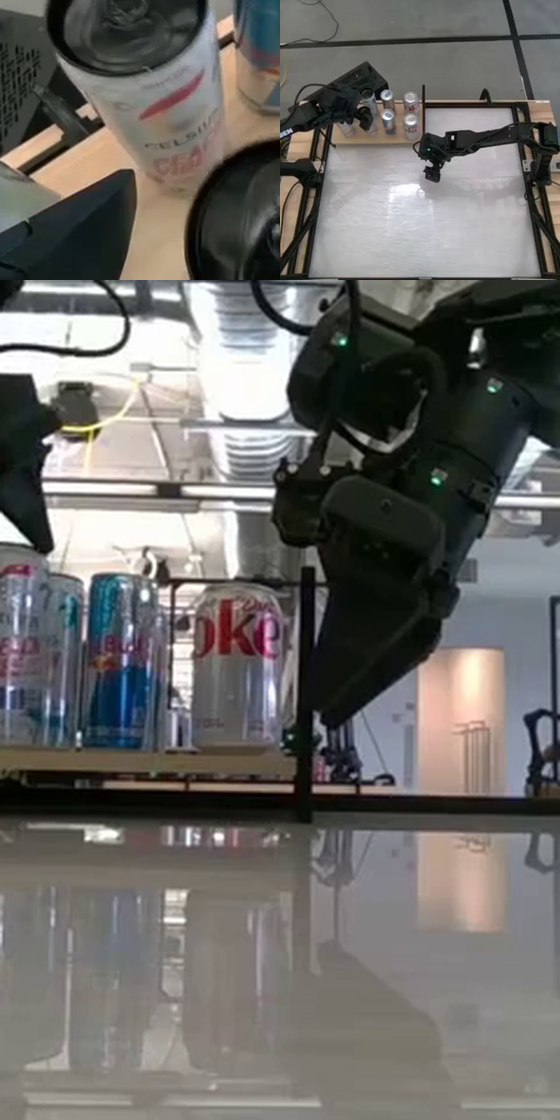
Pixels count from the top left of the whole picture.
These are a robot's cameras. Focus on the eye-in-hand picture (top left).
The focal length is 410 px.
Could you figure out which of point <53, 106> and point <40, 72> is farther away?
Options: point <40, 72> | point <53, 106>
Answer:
point <40, 72>
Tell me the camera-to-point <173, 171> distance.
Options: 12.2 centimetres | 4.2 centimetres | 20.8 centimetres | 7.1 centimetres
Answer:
20.8 centimetres
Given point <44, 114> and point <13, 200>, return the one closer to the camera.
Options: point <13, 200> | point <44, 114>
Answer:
point <13, 200>
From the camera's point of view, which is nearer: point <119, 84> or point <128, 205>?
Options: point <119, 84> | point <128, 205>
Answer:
point <128, 205>
